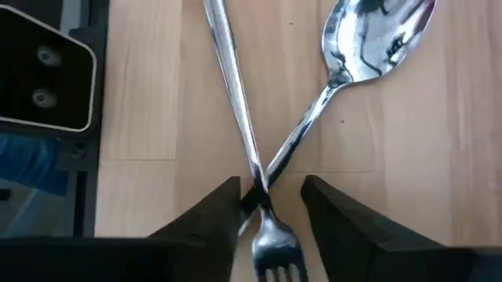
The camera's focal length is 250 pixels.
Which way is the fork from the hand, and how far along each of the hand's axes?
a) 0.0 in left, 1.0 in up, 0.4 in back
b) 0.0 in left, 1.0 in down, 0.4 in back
b
